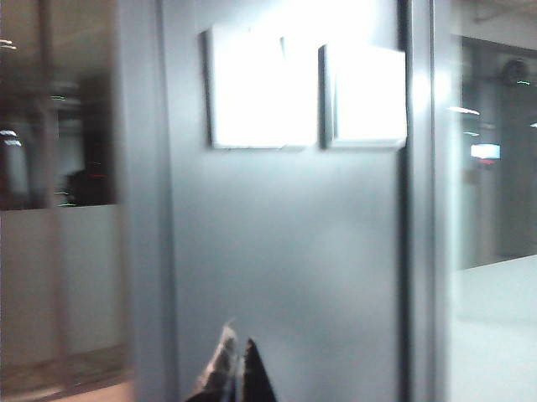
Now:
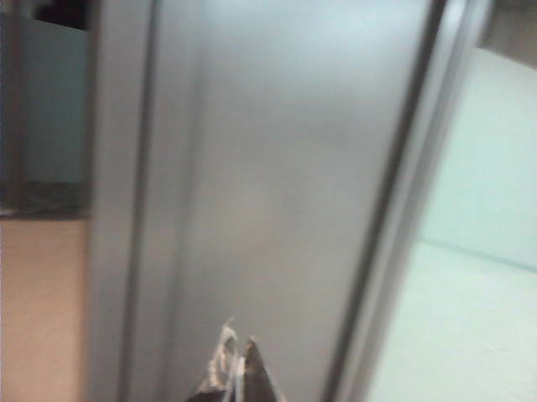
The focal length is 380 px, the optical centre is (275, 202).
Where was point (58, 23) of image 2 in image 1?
[86, 206]
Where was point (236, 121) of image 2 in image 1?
out of view
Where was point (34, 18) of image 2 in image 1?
[65, 206]
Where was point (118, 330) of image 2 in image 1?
out of view
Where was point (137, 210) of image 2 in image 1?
out of view
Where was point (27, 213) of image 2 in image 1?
[74, 387]
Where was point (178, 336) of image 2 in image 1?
out of view
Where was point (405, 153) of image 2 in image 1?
out of view
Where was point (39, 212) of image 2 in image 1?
[85, 384]
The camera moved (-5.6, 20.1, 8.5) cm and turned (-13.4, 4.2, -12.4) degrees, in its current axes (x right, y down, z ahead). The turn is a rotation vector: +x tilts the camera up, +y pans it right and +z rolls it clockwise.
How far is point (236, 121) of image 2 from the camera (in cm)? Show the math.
Same point in image 1: out of view, so can't triangulate
Depth by eye ~ 26.8 cm
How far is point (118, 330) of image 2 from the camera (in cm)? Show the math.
Same point in image 1: out of view, so can't triangulate
Depth by eye ~ 26.7 cm
